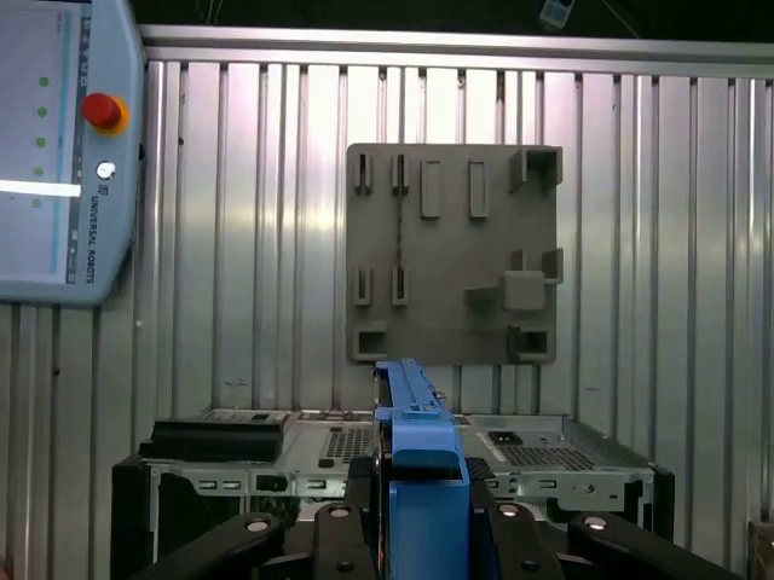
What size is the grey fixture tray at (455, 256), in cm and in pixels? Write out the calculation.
Real span ≈ 21.6 cm
Edge pixels: (454, 145), (454, 364)
Apparent span = 364 - 145 = 219 px
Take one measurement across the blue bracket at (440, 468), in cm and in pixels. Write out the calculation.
Real span ≈ 1.9 cm
Edge pixels: (396, 473), (466, 466)
Apparent span = √((466 - 396)² + (473 - 466)²) = 70 px
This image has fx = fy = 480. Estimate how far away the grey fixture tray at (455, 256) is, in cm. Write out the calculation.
Distance from the camera = focal length × real span / apparent span = 480 × 21.6 / 219 = 47.3 cm
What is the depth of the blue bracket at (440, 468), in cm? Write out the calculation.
Distance from the camera = focal length × real span / apparent span = 480 × 1.9 / 70 = 13.0 cm
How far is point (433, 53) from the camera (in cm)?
48.7
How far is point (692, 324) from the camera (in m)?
0.486
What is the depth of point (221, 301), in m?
0.478
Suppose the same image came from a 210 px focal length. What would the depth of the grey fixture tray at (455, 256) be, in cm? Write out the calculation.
Distance from the camera = focal length × real span / apparent span = 210 × 21.6 / 219 = 20.7 cm
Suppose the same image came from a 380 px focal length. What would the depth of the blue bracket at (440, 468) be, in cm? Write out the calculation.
Distance from the camera = focal length × real span / apparent span = 380 × 1.9 / 70 = 10.3 cm
